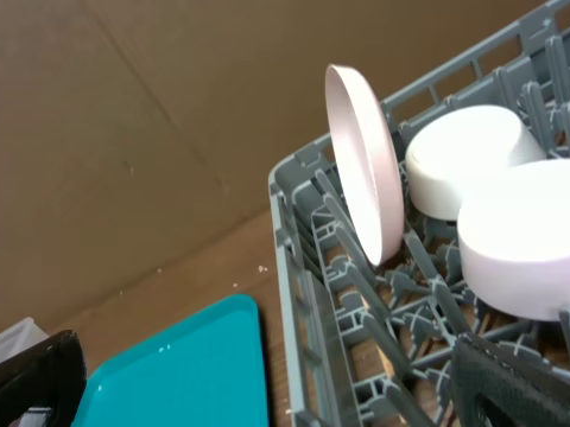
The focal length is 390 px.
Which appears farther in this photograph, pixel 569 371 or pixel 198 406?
pixel 198 406

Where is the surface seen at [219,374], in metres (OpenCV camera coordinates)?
(-0.072, 0.175, 0.415)

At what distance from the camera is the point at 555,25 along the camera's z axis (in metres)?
0.422

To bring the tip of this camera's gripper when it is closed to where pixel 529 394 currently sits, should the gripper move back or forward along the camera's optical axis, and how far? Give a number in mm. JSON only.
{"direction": "back", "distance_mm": 25}

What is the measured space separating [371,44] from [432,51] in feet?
0.274

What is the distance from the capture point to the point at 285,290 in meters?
0.313

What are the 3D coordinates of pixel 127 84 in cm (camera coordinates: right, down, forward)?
(-21.4, -17.5, 51.1)

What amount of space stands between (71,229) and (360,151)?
1.685 feet

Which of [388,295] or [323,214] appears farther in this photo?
[323,214]

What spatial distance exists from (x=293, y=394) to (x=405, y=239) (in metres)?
0.141

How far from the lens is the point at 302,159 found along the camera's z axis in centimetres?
48.4

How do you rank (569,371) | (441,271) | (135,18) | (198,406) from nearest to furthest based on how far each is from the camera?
(569,371) < (441,271) < (198,406) < (135,18)

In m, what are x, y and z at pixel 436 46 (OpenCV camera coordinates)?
(0.198, -0.219, 0.512)

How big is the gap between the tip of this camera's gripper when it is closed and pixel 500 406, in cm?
5.1

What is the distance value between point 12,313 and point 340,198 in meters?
0.704

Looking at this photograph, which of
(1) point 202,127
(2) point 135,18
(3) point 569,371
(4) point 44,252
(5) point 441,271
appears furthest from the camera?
(4) point 44,252

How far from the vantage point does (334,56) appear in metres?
0.510

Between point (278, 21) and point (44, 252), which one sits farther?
point (44, 252)

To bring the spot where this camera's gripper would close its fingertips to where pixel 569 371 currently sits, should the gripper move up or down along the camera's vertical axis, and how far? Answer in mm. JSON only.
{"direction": "down", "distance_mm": 64}

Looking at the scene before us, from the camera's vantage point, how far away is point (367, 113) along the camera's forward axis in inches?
10.69

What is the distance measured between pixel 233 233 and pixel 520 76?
436 millimetres

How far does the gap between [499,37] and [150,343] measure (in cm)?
55.7

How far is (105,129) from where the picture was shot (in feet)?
1.786

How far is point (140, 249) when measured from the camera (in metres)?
0.660

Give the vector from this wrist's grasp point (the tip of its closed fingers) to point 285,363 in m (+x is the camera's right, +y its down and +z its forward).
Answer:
(0.005, 0.115, 0.289)

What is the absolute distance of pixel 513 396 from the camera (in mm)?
74

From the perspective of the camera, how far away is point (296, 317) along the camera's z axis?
0.293 m
